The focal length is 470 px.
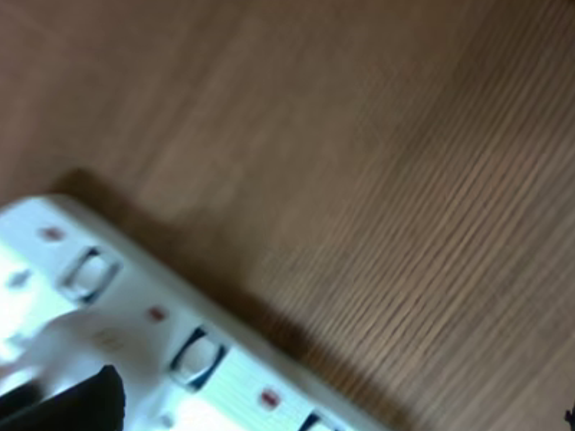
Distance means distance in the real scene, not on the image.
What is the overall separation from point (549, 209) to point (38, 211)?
0.652 feet

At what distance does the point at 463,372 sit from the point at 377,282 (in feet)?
0.157

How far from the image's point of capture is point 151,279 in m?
0.188

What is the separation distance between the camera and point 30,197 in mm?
224

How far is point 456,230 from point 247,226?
8.3 centimetres

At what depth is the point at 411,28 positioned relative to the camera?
0.171m

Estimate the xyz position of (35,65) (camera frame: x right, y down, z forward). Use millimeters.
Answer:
(-109, -65, 220)

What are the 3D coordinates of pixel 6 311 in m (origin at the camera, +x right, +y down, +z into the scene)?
(-0.110, 0.038, 0.198)

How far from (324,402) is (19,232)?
0.450 feet

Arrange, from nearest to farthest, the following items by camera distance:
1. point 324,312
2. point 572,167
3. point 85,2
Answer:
point 572,167
point 324,312
point 85,2

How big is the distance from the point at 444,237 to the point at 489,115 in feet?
0.157

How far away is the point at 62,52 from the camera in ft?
0.708

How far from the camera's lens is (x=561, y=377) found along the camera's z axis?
15.9 centimetres

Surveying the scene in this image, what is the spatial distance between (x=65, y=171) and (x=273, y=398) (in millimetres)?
134

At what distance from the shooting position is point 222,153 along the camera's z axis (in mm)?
196

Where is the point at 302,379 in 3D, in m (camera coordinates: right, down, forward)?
(0.006, 0.064, 0.180)

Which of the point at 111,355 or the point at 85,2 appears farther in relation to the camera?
the point at 85,2

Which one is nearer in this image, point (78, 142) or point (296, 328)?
point (296, 328)

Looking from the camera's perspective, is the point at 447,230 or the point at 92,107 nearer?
the point at 447,230

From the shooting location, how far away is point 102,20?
8.24 inches

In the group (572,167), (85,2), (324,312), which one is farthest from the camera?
(85,2)

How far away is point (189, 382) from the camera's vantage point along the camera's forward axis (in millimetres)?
177

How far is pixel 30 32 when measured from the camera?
220 millimetres
